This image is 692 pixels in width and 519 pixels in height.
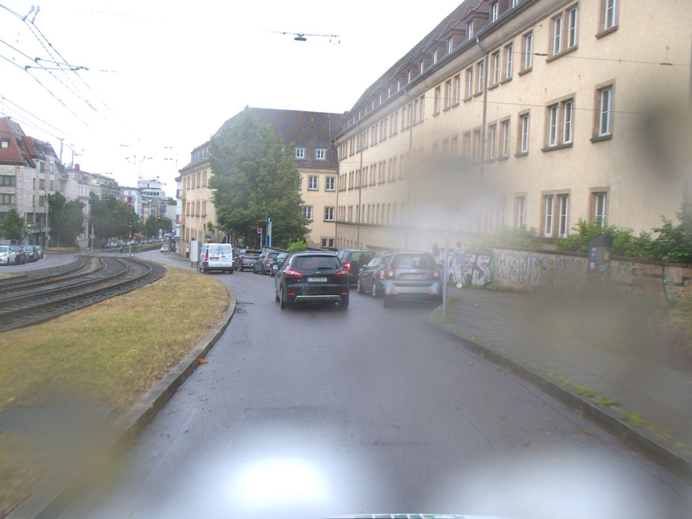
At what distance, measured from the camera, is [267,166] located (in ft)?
217

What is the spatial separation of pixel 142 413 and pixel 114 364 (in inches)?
89.0

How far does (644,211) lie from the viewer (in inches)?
933

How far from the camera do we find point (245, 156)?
6752 cm

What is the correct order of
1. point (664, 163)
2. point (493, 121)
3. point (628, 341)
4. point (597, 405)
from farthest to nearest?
point (493, 121), point (664, 163), point (628, 341), point (597, 405)

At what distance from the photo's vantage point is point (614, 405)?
6.10 metres

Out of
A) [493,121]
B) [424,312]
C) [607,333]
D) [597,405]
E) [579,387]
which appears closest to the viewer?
[597,405]

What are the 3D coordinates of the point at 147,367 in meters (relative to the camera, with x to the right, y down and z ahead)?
(-2.32, 1.20, 8.26)

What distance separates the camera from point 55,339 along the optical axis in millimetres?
10057

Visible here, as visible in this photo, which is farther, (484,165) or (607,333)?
(484,165)

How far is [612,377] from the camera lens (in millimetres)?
7337

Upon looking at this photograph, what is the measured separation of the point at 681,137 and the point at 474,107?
65.9ft

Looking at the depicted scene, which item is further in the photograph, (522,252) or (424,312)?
(522,252)

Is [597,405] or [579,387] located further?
[579,387]

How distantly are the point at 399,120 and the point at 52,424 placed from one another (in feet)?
184

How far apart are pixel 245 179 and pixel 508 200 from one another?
112ft

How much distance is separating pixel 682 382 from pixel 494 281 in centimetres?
1912

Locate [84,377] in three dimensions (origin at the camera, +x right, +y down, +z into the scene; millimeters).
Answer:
(-2721, 1172, 7384)

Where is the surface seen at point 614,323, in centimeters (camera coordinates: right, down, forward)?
(418, 94, 1071)

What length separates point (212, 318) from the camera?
14.6m

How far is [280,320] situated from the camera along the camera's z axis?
49.7 feet

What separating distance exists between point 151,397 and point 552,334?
6661 millimetres

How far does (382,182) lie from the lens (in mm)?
66151
